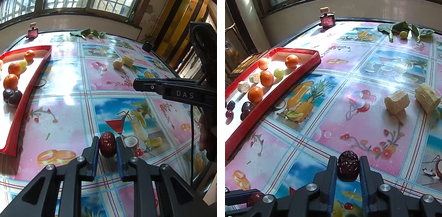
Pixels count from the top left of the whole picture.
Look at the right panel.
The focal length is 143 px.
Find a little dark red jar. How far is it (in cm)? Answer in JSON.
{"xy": [327, 20], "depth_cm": 44.6}
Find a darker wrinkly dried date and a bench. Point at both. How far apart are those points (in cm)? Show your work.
Darker wrinkly dried date: pixel (348, 165), depth ≈ 11.5 cm
Bench: pixel (235, 56), depth ≈ 112.5 cm
Offset across the image ≈ 152.9 cm
Depth offset = 112.5 − 11.5 = 101.0 cm
Distance = √(offset across the image² + depth offset²) = √(152.9² + 101.0²) = 183.2 cm
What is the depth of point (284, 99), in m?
0.254
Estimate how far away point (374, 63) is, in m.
0.275
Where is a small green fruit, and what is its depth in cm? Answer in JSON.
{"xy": [403, 34], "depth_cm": 32.9}
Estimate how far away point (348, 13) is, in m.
1.009
